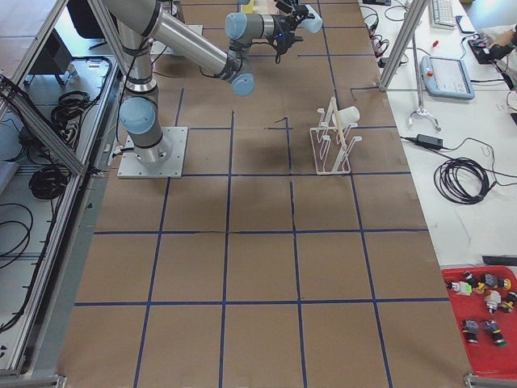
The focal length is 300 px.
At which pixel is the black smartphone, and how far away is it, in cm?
(465, 27), 180.4 cm
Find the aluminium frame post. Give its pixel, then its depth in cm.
(415, 16), 109.9 cm
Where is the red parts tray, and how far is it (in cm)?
(484, 297), 99.9 cm
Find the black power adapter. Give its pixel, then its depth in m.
(435, 143), 1.323 m
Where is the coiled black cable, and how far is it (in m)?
(460, 180), 1.231 m
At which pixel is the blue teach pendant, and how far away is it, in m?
(442, 77), 1.521 m
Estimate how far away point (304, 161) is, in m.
1.211
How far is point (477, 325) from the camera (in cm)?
94.6
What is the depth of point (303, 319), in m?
0.915
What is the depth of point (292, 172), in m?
1.183
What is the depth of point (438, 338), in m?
0.886
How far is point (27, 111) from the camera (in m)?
1.523
